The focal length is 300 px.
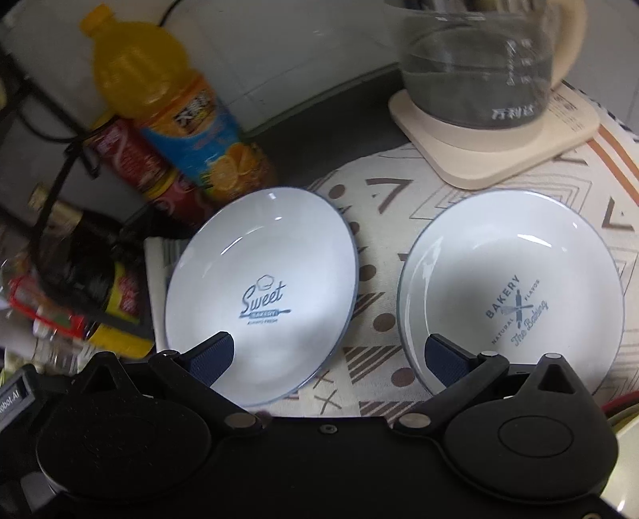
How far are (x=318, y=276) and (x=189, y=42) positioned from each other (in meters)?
0.275

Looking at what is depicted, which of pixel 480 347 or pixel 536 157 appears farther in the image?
pixel 536 157

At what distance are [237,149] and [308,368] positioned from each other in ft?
0.683

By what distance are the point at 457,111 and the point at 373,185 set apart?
0.107 metres

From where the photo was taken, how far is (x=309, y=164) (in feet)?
1.046

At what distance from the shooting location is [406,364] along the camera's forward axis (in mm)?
203

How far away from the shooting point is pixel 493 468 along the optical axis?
37mm

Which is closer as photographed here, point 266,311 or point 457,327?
point 457,327

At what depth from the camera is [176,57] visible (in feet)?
0.583

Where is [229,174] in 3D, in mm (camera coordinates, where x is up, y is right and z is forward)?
(87, -97, 272)

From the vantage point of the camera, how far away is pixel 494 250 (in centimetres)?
20.4

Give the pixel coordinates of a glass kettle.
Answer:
(479, 68)

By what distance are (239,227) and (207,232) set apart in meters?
0.036

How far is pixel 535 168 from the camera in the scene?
0.729 ft

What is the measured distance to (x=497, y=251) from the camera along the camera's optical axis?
20.3 centimetres

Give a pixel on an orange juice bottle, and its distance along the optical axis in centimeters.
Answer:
[176,108], 19.9 centimeters

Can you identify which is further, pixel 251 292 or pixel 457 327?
pixel 251 292

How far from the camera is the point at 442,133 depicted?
0.768 feet

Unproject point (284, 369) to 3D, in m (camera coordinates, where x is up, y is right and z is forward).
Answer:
(-0.088, -0.036, 0.233)
